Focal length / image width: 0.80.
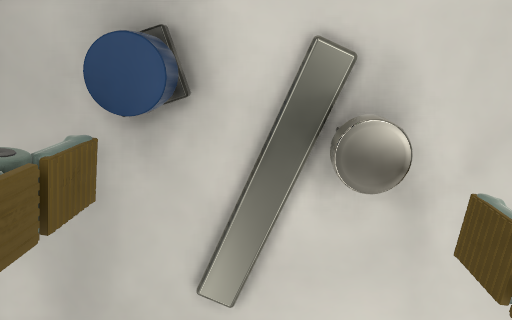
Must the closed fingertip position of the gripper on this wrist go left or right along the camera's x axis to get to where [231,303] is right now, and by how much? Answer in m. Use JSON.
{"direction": "left", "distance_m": 0.026}

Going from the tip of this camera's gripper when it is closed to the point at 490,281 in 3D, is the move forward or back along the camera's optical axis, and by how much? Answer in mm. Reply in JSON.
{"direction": "back", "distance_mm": 32}

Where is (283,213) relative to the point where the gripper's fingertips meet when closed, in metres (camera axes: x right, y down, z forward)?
(0.006, 0.015, 0.049)

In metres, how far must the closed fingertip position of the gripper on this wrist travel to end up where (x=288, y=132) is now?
0.044

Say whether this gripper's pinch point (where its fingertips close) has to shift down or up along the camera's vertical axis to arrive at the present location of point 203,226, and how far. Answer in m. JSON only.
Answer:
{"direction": "down", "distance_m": 0.023}

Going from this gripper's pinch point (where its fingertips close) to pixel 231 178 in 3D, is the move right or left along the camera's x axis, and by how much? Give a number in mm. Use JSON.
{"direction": "left", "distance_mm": 25}

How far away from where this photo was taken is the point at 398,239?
24.9 cm

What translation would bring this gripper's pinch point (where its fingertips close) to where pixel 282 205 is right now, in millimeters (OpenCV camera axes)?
(5, 9, 39)

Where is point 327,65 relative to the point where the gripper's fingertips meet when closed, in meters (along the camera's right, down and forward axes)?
(0.027, -0.067, 0.018)

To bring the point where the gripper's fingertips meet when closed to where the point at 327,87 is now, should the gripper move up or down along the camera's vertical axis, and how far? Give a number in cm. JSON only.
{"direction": "up", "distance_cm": 5.6}

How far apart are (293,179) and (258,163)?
0.022 m

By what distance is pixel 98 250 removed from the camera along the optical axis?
0.259 metres

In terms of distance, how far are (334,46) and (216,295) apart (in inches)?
6.37

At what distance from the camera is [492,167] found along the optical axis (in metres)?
0.235

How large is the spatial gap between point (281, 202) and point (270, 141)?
0.119 ft

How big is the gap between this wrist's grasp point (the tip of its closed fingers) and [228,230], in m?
0.057

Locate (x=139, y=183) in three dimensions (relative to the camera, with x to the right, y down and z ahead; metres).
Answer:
(-0.070, 0.014, 0.247)

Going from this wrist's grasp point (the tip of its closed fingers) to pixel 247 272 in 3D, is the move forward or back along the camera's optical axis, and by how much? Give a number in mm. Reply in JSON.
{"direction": "forward", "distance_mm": 51}

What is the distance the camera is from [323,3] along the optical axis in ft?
0.712

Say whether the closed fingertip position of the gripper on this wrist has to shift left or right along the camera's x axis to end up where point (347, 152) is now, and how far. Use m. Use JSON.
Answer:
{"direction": "right", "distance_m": 0.031}
